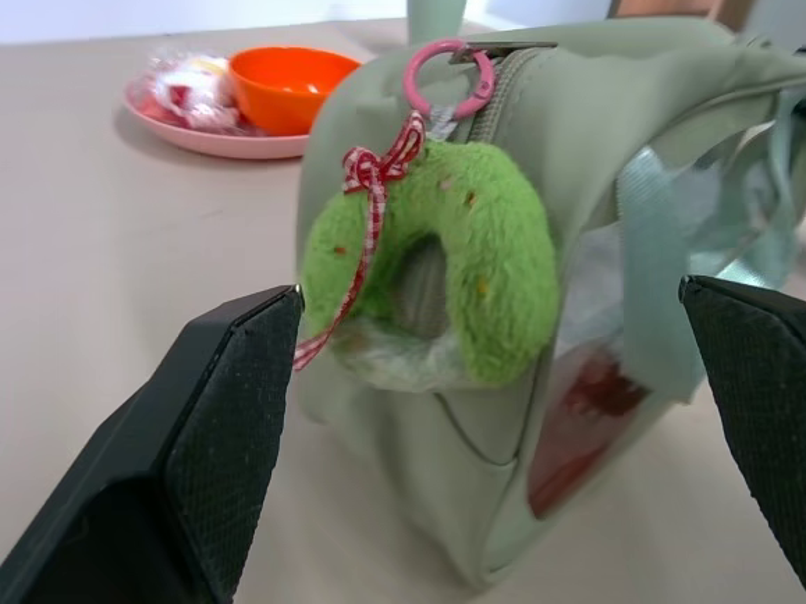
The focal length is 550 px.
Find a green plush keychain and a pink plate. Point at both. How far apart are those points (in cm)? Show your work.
Green plush keychain: pixel (462, 194), depth ≈ 11.1 cm
Pink plate: pixel (248, 148), depth ≈ 39.8 cm
Difference across the image ≈ 16.6 cm
Depth difference = 39.8 - 11.1 = 28.7 cm
Distance = √(difference across the image² + depth difference²) = √(16.6² + 28.7²) = 33.2 cm
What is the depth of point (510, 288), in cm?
10.4
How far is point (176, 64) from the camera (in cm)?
43.9
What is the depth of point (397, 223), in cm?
12.4
